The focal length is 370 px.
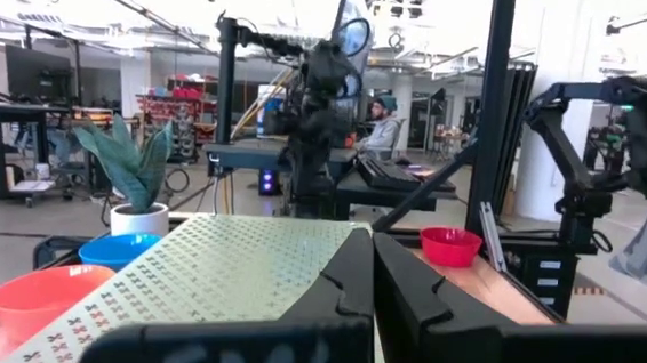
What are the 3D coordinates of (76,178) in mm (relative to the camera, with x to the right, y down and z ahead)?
(-2371, -26, 3640)

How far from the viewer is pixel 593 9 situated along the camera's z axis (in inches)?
104.51

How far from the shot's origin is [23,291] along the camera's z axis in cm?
44.5

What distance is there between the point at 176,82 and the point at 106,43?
39.36 inches

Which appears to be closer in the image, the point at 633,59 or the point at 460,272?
the point at 460,272

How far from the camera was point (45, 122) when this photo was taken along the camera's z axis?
11.076 feet

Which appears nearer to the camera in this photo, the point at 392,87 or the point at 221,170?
the point at 221,170

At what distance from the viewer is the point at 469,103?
12.825 feet

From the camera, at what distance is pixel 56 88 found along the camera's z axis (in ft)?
11.26

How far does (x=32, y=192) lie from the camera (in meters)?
3.32

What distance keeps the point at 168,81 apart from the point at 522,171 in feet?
12.29

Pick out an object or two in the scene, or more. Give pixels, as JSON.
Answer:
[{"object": "mat", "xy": [236, 272]}]

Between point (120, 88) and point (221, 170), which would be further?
point (120, 88)

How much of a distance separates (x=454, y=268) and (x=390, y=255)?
54.4 centimetres

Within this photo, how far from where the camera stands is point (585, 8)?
8.765 ft

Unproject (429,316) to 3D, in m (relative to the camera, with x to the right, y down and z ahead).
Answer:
(0.017, 0.022, 0.060)

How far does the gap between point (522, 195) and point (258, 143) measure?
2.58m

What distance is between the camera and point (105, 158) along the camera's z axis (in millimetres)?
608
